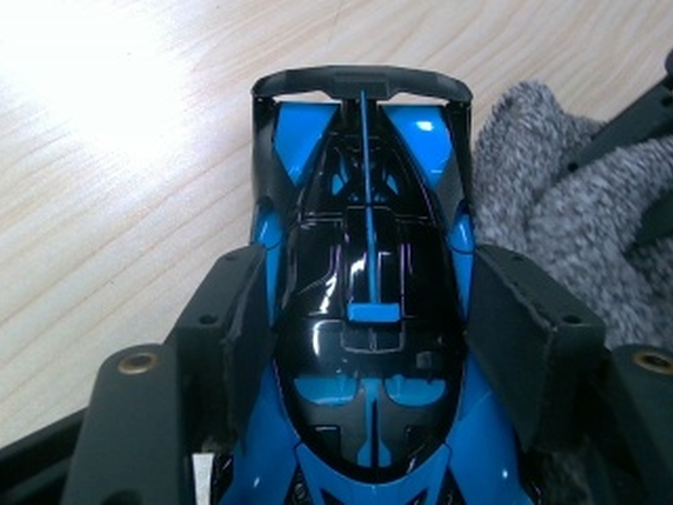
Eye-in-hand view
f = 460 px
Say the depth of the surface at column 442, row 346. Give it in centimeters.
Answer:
8.9cm
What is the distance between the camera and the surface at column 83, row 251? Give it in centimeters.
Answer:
14.3cm
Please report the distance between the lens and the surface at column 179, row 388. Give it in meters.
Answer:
0.061m
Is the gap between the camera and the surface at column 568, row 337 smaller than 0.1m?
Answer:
yes
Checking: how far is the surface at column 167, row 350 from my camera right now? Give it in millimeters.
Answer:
68mm
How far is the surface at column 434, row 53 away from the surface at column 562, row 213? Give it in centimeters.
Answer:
12.7cm
